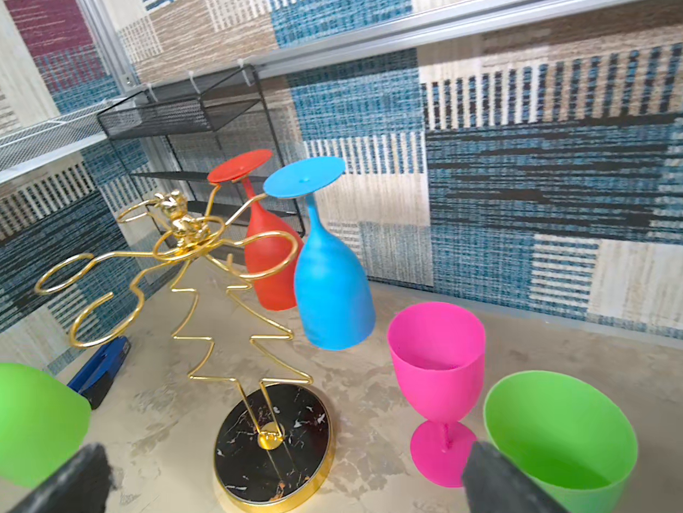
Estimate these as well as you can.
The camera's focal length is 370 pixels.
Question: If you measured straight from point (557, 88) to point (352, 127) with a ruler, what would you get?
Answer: about 26.3 cm

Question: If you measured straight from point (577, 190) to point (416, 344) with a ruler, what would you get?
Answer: about 28.7 cm

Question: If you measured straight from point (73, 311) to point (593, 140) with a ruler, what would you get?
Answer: about 93.7 cm

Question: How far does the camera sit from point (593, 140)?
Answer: about 46.6 cm

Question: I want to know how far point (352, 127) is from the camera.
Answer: about 59.4 cm

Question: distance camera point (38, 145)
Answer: about 61.5 cm

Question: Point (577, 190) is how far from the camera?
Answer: about 50.1 cm

